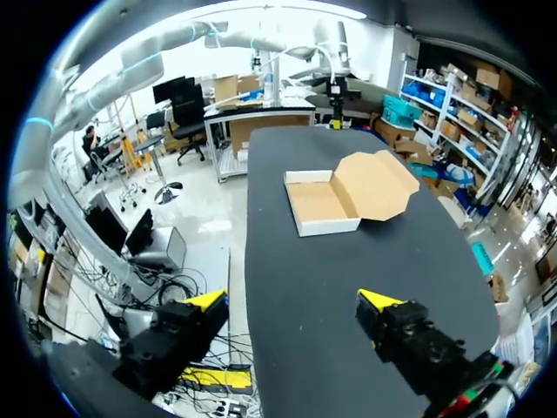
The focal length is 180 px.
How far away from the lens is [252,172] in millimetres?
574

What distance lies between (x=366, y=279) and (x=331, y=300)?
0.295ft

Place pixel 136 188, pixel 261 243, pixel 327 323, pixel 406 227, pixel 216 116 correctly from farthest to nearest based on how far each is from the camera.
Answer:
pixel 136 188, pixel 216 116, pixel 406 227, pixel 261 243, pixel 327 323

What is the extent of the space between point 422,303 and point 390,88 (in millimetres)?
3871

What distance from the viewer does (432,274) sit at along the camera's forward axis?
1.108 feet

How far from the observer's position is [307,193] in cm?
50.4

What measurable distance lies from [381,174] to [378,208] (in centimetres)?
11.7

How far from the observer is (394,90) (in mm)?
2444

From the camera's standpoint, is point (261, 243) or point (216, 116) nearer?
point (261, 243)

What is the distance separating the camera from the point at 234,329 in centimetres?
83.2

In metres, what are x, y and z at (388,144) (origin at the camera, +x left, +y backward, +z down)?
(-1.157, -1.791, -0.917)

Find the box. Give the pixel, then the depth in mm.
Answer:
(349, 197), 450 mm

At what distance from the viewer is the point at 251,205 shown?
1.557 ft

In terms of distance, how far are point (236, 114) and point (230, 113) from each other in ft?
0.171

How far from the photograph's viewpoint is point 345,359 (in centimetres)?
23.7

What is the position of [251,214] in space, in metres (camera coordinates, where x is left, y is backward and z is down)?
(0.099, -0.451, -0.020)

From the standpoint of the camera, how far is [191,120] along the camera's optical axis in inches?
75.24

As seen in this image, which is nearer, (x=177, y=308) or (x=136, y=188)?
(x=177, y=308)
